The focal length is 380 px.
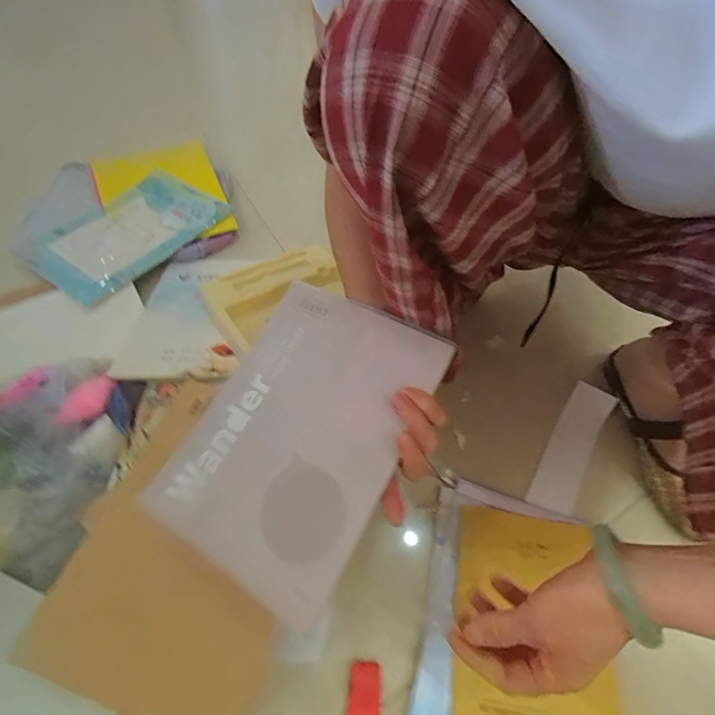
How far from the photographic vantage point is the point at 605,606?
0.735 ft

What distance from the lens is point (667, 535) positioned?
0.429m

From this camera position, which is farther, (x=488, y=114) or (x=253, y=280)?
(x=253, y=280)

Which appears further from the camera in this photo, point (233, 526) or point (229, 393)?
point (229, 393)

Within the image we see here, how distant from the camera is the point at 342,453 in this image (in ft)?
1.108

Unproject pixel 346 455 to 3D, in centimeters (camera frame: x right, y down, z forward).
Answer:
(-1.0, 8.6, 33.6)

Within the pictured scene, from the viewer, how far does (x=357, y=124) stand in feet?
0.623

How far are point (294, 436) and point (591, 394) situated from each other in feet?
1.317

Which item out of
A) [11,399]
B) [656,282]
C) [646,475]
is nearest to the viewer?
[656,282]

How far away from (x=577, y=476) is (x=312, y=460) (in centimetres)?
33.5

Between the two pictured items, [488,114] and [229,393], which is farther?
[229,393]

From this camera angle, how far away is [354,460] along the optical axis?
0.334 meters

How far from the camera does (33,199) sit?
66.0 cm

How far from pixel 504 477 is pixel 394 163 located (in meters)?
0.404

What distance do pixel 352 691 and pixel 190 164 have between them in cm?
97.1

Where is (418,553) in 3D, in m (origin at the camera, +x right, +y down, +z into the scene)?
(0.066, 0.211, 0.413)

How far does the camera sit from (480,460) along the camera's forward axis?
1.578ft

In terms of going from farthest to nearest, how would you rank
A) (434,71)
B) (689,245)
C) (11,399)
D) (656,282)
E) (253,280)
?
(253,280)
(11,399)
(656,282)
(689,245)
(434,71)

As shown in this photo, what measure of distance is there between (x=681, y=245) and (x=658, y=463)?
0.258m

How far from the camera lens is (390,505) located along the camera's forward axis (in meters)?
0.312

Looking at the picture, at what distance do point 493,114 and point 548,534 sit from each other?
0.413m

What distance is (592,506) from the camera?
450 millimetres

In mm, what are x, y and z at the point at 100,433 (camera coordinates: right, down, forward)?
(-278, 82, 415)
